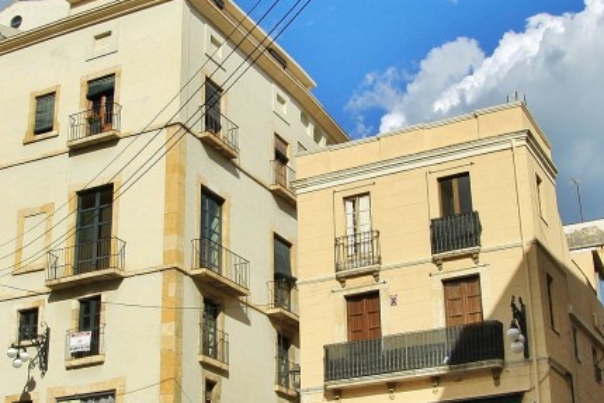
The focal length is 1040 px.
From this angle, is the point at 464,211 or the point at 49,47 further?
the point at 49,47

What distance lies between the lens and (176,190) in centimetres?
2896

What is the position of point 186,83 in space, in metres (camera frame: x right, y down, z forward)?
(-3.39, -3.44, 30.33)

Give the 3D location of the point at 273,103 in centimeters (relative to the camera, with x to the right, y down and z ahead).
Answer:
(-100, -337, 3568)

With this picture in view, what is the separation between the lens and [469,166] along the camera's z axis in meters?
27.6

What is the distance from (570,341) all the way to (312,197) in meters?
8.11

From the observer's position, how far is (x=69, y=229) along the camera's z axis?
30434 millimetres

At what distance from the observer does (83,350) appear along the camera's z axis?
93.6 ft

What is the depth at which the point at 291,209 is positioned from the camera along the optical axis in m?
35.5

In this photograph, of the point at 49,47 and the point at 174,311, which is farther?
the point at 49,47

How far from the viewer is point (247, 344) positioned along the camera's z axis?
3087cm

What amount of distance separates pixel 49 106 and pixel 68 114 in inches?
43.3

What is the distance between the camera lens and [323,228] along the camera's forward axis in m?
29.0

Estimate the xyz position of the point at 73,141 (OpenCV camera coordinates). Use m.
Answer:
(-6.84, -1.80, 30.97)

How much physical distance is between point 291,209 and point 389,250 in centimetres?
821

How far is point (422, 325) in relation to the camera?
26892 mm

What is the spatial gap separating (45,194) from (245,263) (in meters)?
6.38

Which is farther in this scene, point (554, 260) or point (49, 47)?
point (49, 47)

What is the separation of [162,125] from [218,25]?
4590mm

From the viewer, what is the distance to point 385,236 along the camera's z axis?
27961 mm

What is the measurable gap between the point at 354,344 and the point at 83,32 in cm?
1350
